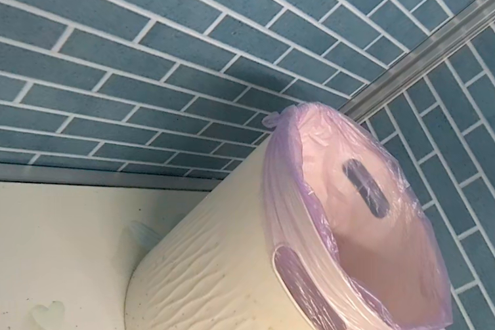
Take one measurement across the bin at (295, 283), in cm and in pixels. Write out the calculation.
True size ≈ 38.3 cm
Edges: (125, 305), (419, 205)
Size in the image = sqrt((419 - 125)^2 + (305 - 205)^2) = 311 px
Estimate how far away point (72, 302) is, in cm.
49.6
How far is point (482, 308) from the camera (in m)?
0.652
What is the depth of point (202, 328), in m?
0.448
